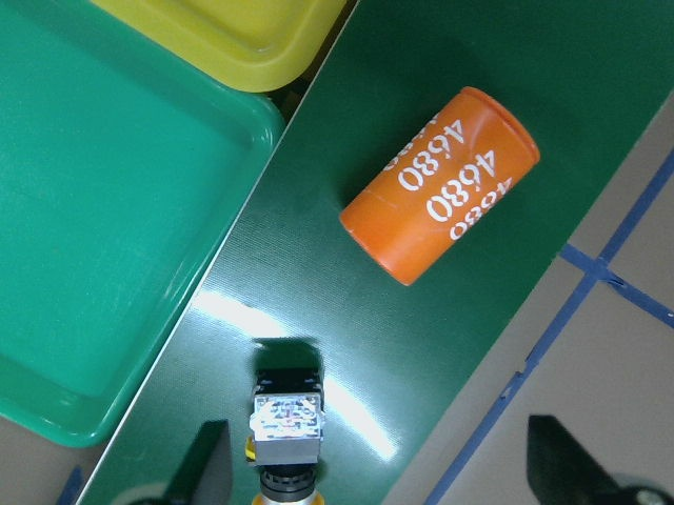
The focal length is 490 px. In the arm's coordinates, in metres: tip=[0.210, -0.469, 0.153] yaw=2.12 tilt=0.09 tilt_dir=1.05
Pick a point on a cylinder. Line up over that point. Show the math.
Cylinder: pixel (474, 152)
Going straight down, the gripper lands at: (353, 327)
Offset right in the image ≈ 0.048 m
Offset up in the image ≈ 0.088 m
Image right, in the arm's axes = (cos(yaw), sin(yaw)) = (cos(2.12), sin(2.12)) = (-0.522, 0.853)
Image up, in the arm's axes = (-sin(yaw), cos(yaw)) = (-0.853, -0.522)
Move = offset right * image right + offset up * image up = 0.048 * (-0.522, 0.853) + 0.088 * (-0.853, -0.522) = (-0.100, -0.005) m
Target = tip + move = (0.210, -0.469) + (-0.100, -0.005) = (0.110, -0.474) m
Distance to move = sqrt((-0.100)^2 + (-0.005)^2) = 0.100 m
Lined up before the move (within 0.02 m)? 0.100 >= 0.02, so no
